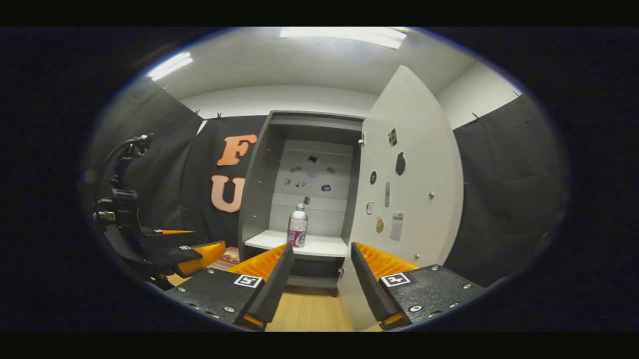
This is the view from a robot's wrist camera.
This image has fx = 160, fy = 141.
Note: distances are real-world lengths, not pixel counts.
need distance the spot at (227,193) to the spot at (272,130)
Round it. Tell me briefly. Just about 66 cm.
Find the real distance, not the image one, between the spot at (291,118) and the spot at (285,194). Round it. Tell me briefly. Around 45 cm, point to point.
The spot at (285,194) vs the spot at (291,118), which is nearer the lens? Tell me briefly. The spot at (291,118) is the nearer one.
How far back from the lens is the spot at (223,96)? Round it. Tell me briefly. 162 cm or so.
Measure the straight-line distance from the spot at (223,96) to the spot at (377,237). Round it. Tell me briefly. ~252 cm
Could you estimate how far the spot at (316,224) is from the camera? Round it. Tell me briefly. The depth is 83 cm.
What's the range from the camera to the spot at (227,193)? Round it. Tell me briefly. 100 cm from the camera.
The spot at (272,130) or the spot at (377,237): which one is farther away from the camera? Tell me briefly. The spot at (272,130) lies farther out.
